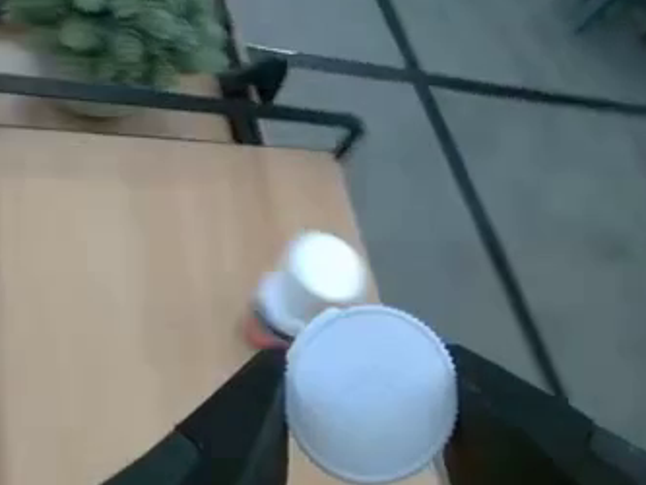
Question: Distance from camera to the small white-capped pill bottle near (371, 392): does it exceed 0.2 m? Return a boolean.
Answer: false

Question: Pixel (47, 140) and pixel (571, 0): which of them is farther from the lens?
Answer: pixel (571, 0)

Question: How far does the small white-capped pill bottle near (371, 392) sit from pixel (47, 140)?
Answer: 0.27 m

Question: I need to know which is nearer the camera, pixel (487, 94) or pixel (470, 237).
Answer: pixel (470, 237)

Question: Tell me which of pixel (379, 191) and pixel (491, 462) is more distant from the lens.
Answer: pixel (379, 191)

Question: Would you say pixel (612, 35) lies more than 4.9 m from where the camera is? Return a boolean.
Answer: false

